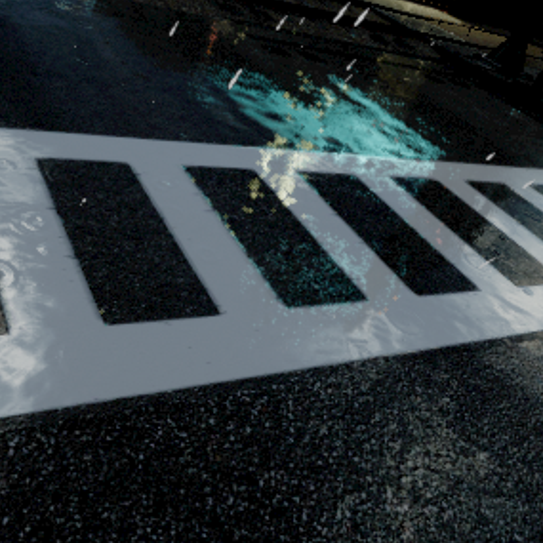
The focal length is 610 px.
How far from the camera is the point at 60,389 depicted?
319cm

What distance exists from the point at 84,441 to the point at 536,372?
361 cm

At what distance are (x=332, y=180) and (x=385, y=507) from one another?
3.79 metres

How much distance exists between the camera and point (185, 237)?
4706 millimetres

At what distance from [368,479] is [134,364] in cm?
141

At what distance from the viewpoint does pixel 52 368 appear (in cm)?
326

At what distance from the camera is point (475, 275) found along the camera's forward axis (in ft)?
20.1

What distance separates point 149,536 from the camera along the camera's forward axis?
2.85 meters

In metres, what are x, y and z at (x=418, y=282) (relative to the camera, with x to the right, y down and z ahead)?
(1.23, 0.05, 5.59)

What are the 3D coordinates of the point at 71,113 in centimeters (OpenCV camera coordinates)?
(-194, -153, 555)

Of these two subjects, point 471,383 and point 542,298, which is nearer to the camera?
point 471,383

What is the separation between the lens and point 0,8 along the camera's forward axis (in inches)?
275

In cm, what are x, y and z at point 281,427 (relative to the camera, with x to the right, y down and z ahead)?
(3, 84, 366)

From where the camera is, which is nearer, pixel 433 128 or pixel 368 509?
pixel 368 509

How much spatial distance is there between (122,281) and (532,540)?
2721 millimetres

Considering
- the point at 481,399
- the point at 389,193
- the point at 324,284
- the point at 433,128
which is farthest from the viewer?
the point at 433,128

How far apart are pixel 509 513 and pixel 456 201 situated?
4.29 m

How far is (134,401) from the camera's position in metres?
3.34

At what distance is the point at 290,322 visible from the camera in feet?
14.5

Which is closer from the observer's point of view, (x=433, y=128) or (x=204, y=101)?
(x=204, y=101)

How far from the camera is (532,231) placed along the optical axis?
7.64 m

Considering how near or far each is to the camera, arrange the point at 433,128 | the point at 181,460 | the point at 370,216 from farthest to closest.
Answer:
the point at 433,128 → the point at 370,216 → the point at 181,460

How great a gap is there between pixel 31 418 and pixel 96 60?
16.7 feet
